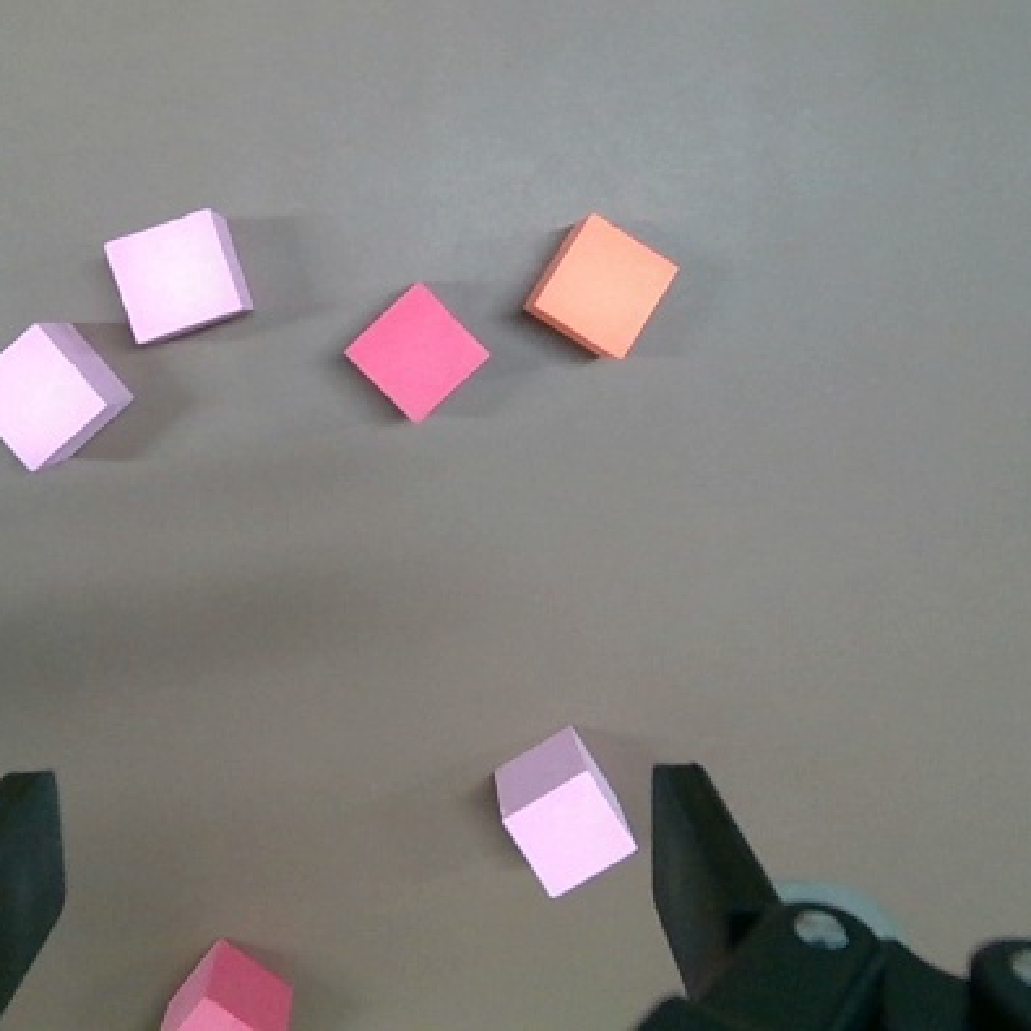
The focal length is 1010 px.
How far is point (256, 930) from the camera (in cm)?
66.9
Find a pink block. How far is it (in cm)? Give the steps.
Position in the image: (45, 394)
Endpoints: (1, 436), (94, 352)
Apparent size = √((94 - 1)² + (436 - 352)²) = 125 px
Actual size ≈ 7.1 cm
Distance = focal length · actual size / apparent size = 1010 · 7.1 / 125 = 57.4 cm
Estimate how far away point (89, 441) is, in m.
0.63
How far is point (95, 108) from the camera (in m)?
0.61
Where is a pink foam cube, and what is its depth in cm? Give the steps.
Position in the image: (561, 811)
Endpoints: (527, 754), (598, 872)
Apparent size = √((598 - 527)² + (872 - 754)²) = 138 px
Actual size ≈ 8.1 cm
Distance = focal length · actual size / apparent size = 1010 · 8.1 / 138 = 59.3 cm
